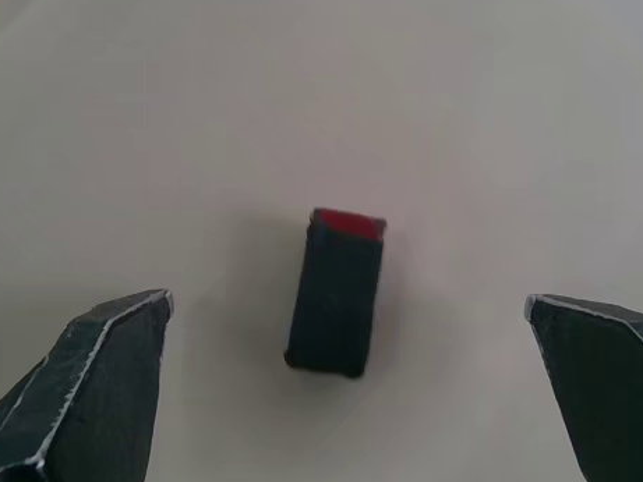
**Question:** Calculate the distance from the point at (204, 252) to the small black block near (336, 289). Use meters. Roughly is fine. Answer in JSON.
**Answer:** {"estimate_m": 0.03}

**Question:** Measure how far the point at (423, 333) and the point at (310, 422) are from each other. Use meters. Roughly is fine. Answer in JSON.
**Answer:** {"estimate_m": 0.03}

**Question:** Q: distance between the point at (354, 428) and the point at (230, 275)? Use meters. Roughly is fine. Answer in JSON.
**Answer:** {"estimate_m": 0.04}

